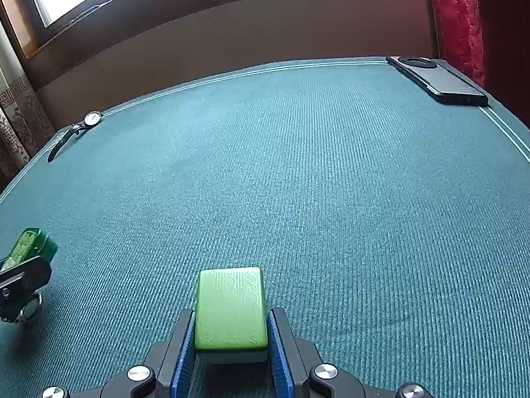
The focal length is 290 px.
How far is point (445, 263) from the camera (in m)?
0.122
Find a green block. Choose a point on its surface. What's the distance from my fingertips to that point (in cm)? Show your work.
Where the fingertips would meet: at (237, 321), depth: about 12.9 cm
Green block: at (231, 311), depth: about 11.5 cm
Forward = object depth - fingertip depth = 11.5 - 12.9 = -1.4 cm
Right of the fingertips: about -0.2 cm
Down from the fingertips: about -0.8 cm
Total distance = sqrt(forward^2 + right^2 + down^2) = sqrt((-1.4)^2 + (-0.2)^2 + (-0.8)^2) = 1.6 cm
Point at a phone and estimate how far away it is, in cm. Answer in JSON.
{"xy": [442, 83], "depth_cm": 23.5}
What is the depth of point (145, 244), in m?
0.191
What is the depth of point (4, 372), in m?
0.146
